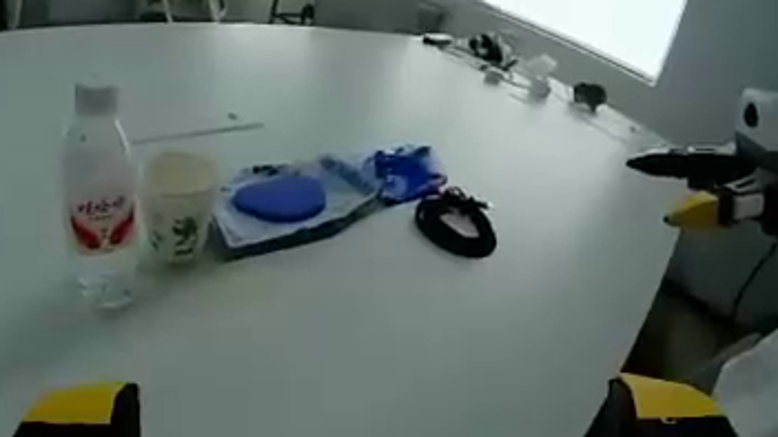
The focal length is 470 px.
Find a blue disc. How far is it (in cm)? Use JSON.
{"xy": [284, 198], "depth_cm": 50.0}
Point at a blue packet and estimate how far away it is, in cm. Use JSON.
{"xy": [404, 174], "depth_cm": 63.6}
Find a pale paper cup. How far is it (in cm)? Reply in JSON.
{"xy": [180, 205], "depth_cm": 34.4}
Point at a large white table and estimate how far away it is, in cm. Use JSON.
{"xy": [382, 387], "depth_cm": 33.1}
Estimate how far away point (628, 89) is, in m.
2.124
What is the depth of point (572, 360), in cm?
40.5
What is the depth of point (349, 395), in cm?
31.6
